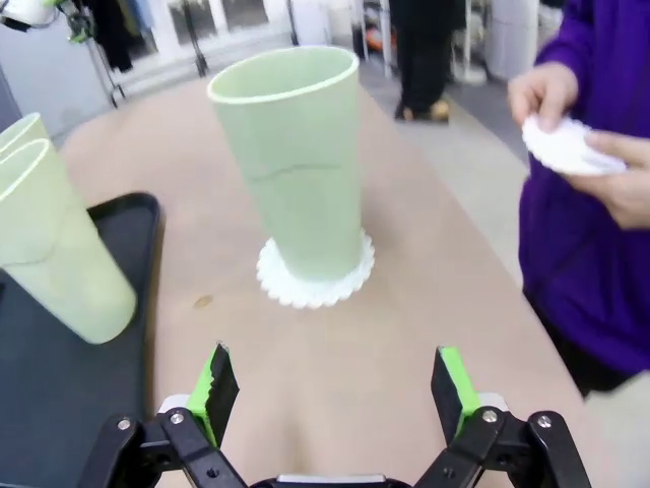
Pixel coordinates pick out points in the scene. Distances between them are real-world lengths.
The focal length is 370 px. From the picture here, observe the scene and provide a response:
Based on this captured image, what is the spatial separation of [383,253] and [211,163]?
0.825ft

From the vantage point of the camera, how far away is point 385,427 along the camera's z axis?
0.204 meters

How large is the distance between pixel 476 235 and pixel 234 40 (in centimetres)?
373.8

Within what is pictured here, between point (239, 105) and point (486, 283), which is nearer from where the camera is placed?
point (239, 105)

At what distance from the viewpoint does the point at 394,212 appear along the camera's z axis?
32.3 cm

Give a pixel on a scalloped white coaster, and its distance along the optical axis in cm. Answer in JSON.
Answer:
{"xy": [312, 285], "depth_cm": 28.0}

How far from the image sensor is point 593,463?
0.158m

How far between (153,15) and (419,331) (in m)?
3.866

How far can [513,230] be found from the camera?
137.2cm

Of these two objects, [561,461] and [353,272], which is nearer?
[561,461]

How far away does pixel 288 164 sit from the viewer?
18.9cm

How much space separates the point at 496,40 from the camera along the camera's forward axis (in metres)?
2.188

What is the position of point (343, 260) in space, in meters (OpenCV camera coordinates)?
(0.010, 0.005, 0.269)

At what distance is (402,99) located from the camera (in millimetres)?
2081

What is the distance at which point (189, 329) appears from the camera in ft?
0.882

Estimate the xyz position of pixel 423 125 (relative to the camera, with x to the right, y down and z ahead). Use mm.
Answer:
(535, -740, 2000)

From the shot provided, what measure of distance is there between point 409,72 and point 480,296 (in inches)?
78.83

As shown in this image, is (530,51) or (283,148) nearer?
(283,148)
